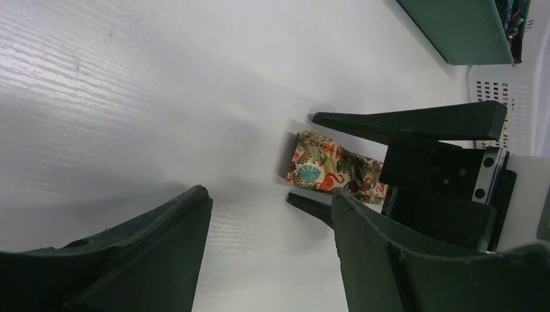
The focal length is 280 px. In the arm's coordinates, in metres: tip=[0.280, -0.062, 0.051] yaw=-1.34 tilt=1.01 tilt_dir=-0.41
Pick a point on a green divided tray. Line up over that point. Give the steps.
Green divided tray: pixel (459, 24)
Where the gripper would land: (224, 177)
Gap right in the picture ≈ 0.284 m
Gap up in the picture ≈ 0.146 m
Picture right, in the arm's axes = (cos(yaw), sin(yaw)) = (cos(-1.34), sin(-1.34)) = (0.229, -0.973)
Picture up, in the arm's axes = (-sin(yaw), cos(yaw)) = (0.973, 0.229)
Move = gap right × picture right + gap up × picture up = 0.284 × (0.229, -0.973) + 0.146 × (0.973, 0.229) = (0.207, -0.243) m
Target = tip + move = (0.280, -0.062) + (0.207, -0.243) = (0.487, -0.305) m
Length of the move = √(0.207² + (-0.243)²) = 0.319 m
Already lined up (within 0.02 m)? 0.319 ≥ 0.02, so no
